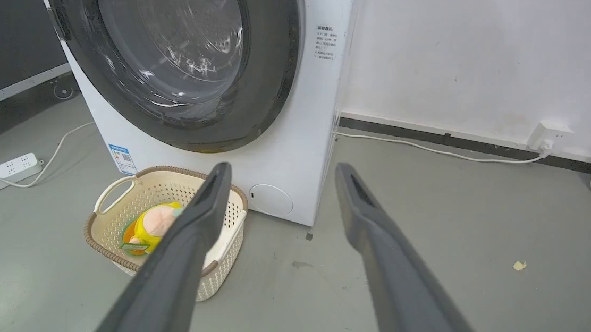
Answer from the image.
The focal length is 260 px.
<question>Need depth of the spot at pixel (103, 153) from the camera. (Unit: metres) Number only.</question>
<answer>0.874</answer>
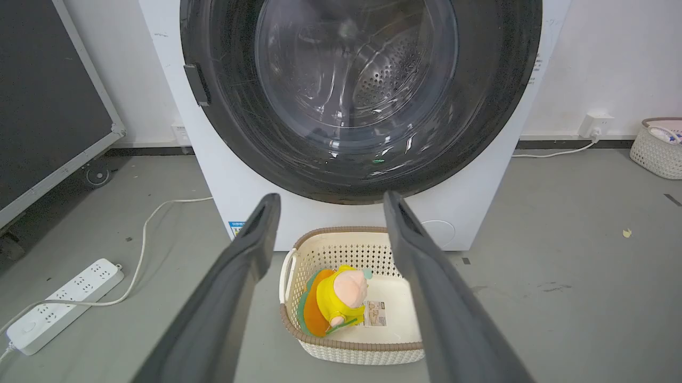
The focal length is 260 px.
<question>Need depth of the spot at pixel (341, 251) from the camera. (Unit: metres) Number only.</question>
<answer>0.601</answer>
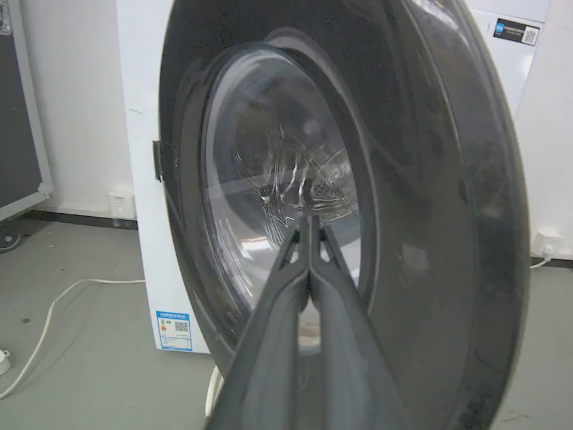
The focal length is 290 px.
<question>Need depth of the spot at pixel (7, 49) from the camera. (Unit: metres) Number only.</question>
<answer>0.875</answer>
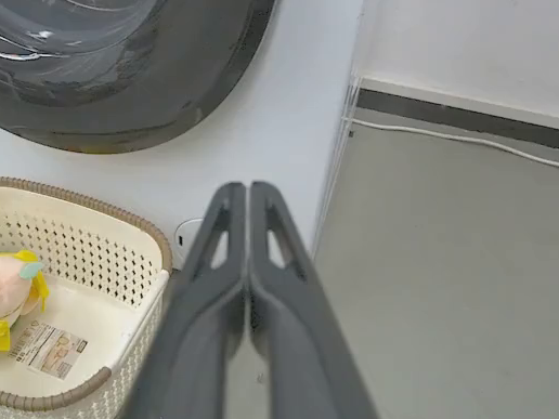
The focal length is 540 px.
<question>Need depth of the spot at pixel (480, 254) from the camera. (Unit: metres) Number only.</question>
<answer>0.830</answer>
